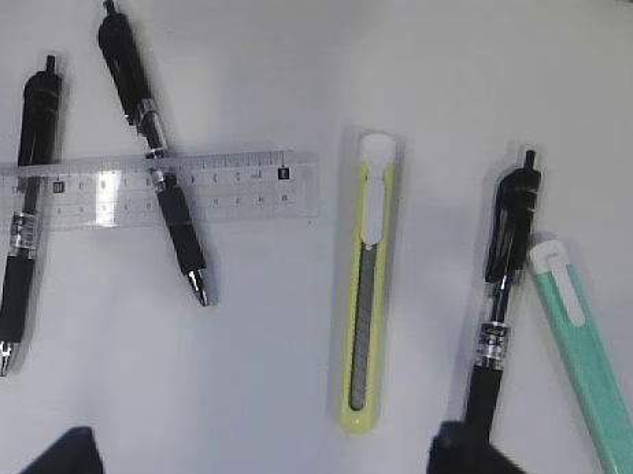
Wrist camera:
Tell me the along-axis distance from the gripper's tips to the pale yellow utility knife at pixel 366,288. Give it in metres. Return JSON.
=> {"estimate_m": 0.162}
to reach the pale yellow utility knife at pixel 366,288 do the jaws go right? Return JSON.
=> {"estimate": true}
